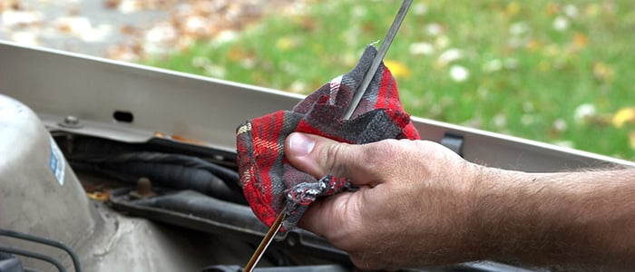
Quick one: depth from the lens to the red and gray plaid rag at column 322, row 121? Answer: 106.8 centimeters
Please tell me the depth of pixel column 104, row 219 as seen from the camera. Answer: 129.8 centimeters
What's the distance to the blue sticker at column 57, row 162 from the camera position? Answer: 123.1 centimeters
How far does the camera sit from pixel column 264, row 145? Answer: 106.5 centimeters
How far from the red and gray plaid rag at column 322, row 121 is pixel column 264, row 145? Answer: 5.6 centimeters
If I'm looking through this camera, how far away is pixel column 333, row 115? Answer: 106.4 centimeters
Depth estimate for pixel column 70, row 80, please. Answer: 142.4 centimeters
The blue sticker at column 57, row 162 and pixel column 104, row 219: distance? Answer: 9.9 centimeters
